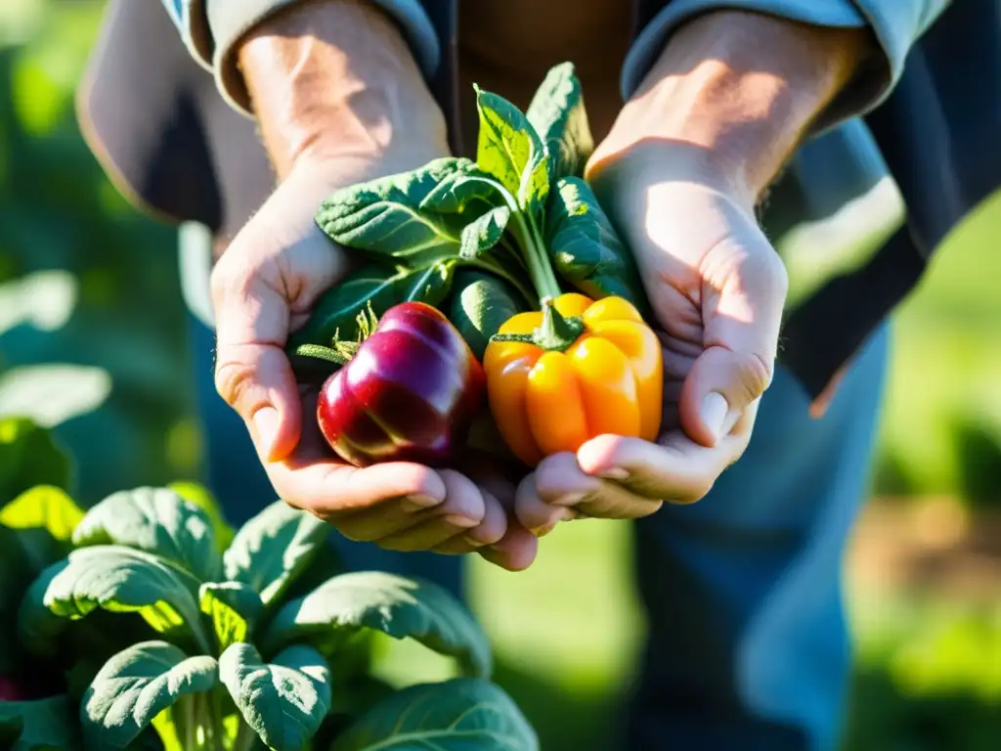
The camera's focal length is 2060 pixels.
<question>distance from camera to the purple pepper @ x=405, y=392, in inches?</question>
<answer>32.9</answer>
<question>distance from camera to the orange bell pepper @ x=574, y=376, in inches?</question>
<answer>33.5</answer>
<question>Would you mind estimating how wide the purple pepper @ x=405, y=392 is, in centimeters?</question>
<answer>6.9</answer>
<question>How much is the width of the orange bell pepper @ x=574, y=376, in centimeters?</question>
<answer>7.3</answer>
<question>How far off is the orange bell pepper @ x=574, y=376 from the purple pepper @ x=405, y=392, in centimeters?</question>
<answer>7.1</answer>
